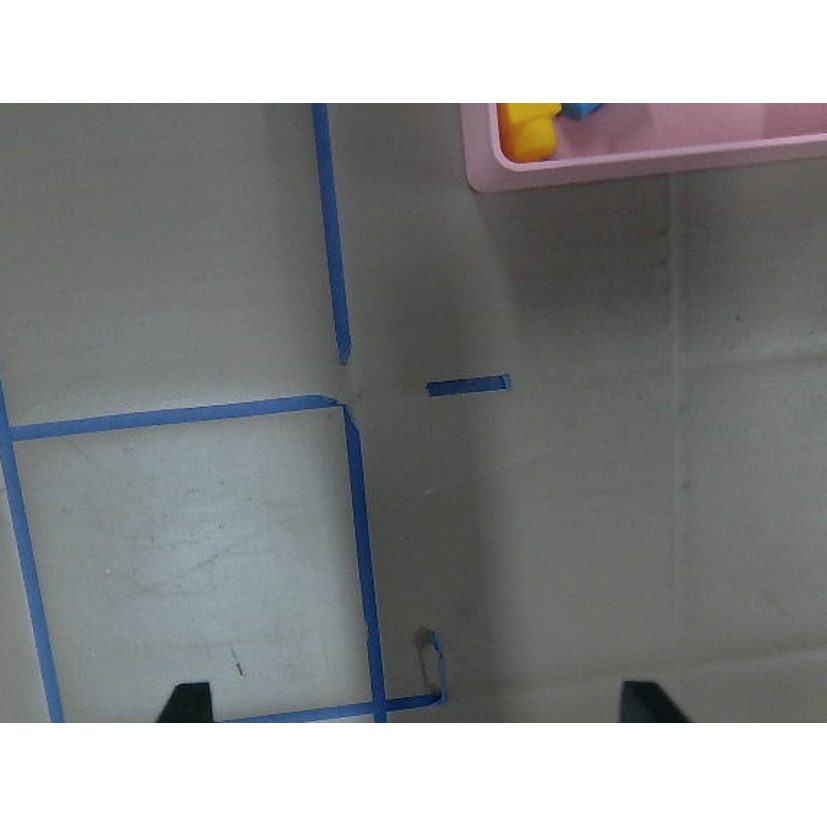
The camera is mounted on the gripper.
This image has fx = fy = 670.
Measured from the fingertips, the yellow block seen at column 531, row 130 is 35.1 centimeters away.
